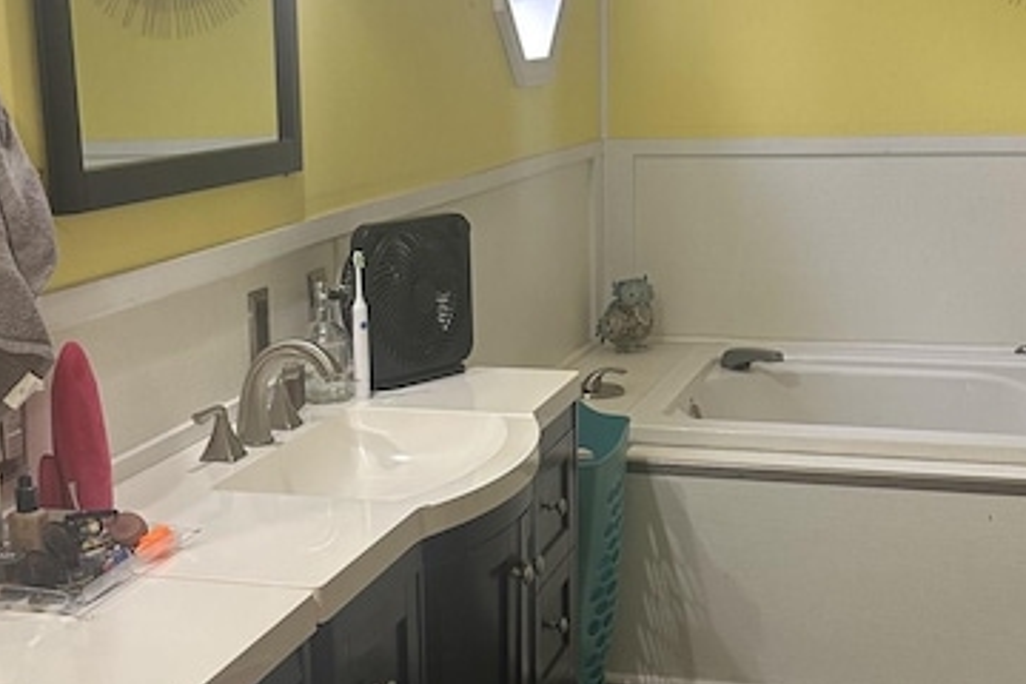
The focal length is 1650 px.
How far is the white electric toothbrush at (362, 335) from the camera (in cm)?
262.9
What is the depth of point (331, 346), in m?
2.63
